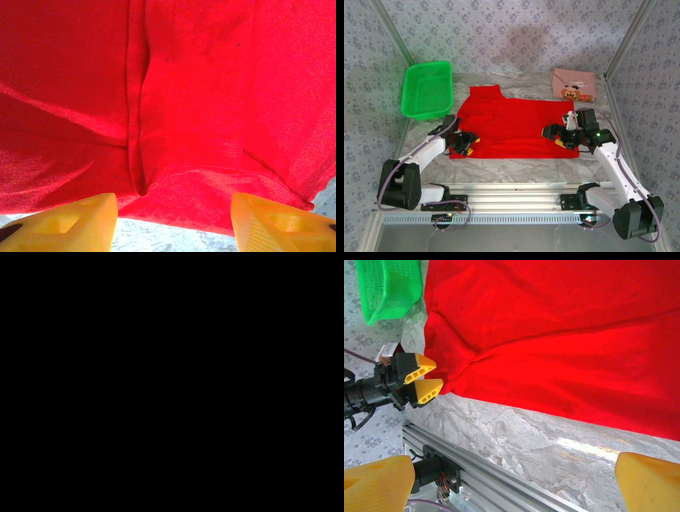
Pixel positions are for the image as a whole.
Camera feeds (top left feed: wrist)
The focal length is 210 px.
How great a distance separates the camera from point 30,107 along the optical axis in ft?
0.318

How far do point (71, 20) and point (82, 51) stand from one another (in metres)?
0.013

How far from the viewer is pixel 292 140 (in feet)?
0.770

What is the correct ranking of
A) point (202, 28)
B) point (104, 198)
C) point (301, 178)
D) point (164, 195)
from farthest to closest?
point (301, 178)
point (164, 195)
point (202, 28)
point (104, 198)

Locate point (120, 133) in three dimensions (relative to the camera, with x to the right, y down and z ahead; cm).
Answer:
(-3.1, 0.5, 12.8)

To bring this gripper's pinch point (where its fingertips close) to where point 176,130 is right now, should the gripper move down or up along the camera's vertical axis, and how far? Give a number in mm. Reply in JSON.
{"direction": "up", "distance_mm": 32}

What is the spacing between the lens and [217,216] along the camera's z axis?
0.224 meters

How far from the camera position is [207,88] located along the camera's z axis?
14.3cm

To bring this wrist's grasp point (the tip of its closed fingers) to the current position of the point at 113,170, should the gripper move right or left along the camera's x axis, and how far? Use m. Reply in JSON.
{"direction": "left", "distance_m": 0.038}

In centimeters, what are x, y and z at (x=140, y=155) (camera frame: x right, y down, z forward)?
(-2.0, 2.0, 13.9)

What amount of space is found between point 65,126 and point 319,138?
0.294 meters

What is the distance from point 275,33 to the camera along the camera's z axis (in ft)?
0.497

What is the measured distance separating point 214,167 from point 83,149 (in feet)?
0.338

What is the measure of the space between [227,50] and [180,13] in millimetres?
41

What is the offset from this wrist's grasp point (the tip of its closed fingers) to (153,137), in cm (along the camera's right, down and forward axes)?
(-1.2, -2.8, 4.6)

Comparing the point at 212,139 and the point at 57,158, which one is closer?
the point at 57,158

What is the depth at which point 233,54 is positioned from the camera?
13.8cm

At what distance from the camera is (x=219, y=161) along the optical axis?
17.0 cm

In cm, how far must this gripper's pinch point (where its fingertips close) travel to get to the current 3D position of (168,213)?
10.0

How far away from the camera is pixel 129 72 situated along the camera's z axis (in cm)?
11.6

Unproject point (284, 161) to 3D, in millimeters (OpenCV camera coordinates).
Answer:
(139, 43, 248)

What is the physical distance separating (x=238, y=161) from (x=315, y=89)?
0.116m

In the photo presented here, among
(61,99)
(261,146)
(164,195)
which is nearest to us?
(61,99)

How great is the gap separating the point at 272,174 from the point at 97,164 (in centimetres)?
20.1

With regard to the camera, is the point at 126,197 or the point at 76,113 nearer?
the point at 76,113

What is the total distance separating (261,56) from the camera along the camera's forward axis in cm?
15.6

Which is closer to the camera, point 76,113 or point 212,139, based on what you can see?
point 76,113
